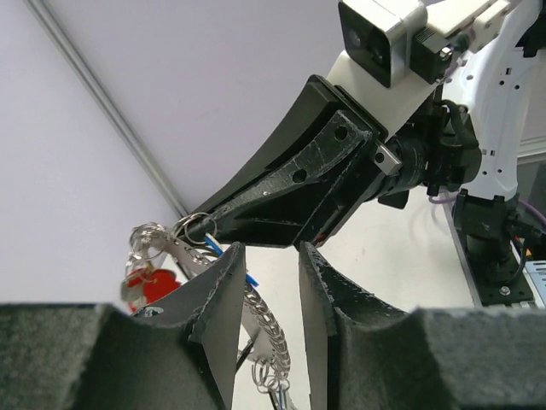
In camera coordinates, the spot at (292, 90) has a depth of 729 millimeters.
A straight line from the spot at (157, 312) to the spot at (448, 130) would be 288 millimeters long.
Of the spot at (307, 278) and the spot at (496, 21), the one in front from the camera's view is the spot at (307, 278).
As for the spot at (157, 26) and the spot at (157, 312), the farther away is the spot at (157, 26).
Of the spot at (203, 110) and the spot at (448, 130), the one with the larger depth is the spot at (203, 110).
